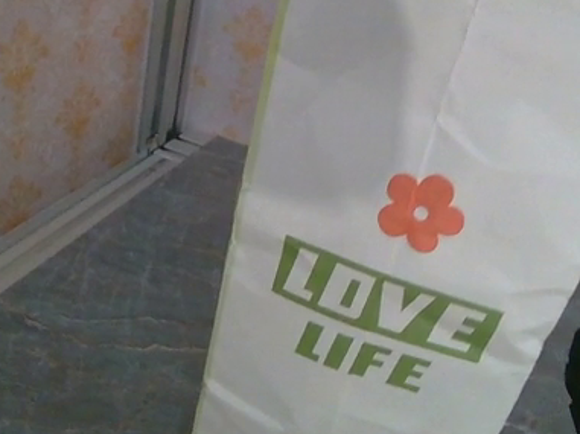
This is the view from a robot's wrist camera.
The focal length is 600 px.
Prompt: would 4 centimetres of forward travel leave the gripper short of the bag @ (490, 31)
Response: Yes.

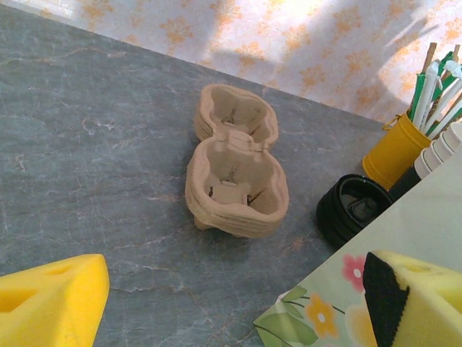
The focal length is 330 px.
Prompt: would 20 centimetres of forward travel leave the gripper short of the brown pulp cup carrier @ (236, 185)
Response: Yes.

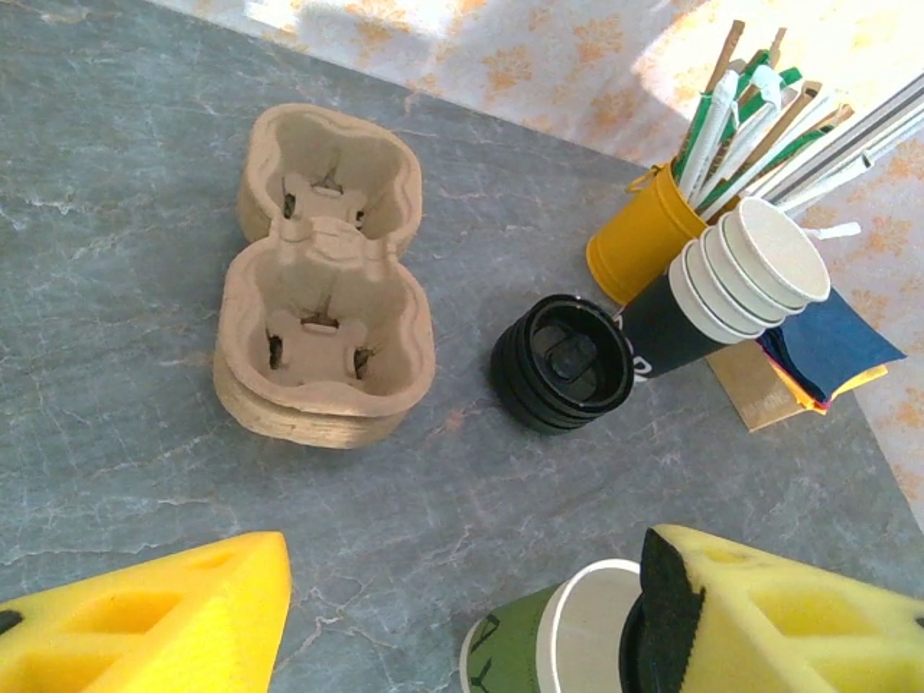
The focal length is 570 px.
Prompt: would 20 centimetres of forward travel leave the gripper short of the cup @ (768, 244)
Response: Yes.

